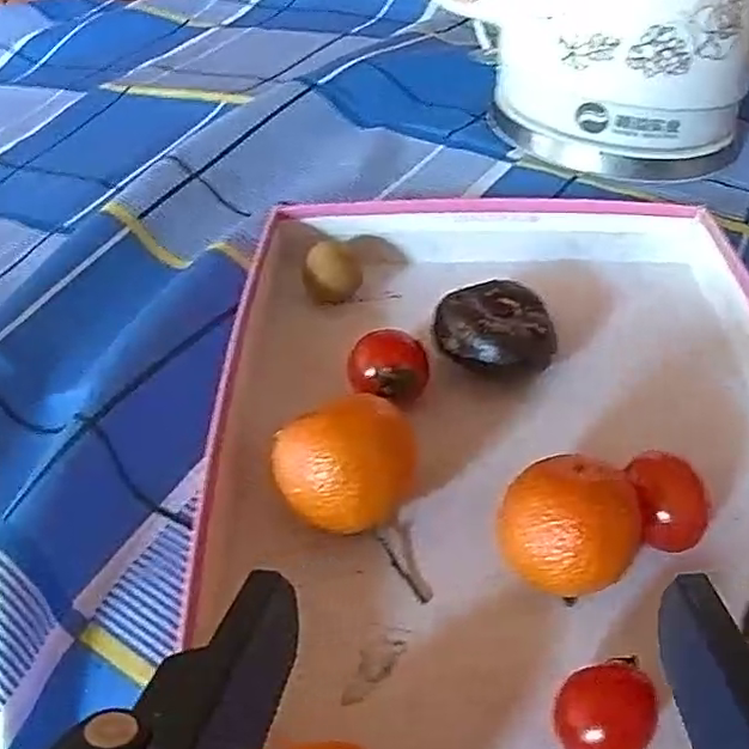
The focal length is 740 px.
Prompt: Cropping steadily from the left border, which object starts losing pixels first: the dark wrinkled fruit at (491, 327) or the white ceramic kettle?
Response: the dark wrinkled fruit

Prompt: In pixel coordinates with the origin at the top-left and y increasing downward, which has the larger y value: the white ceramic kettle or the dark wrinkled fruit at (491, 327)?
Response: the dark wrinkled fruit

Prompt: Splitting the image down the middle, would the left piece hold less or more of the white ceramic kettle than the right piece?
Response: less

